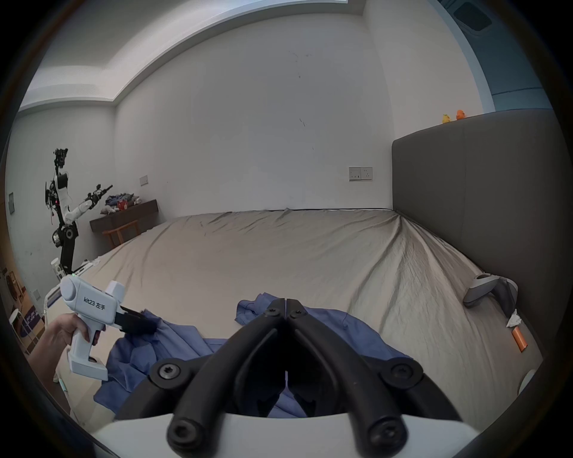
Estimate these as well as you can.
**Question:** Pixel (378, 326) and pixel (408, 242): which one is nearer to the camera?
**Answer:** pixel (378, 326)

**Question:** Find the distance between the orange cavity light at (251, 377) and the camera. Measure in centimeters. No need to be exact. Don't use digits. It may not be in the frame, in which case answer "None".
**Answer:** None

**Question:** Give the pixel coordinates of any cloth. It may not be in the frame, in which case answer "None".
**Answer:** (172, 340)

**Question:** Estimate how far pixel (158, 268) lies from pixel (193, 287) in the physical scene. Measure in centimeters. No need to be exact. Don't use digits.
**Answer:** twenty-six centimetres

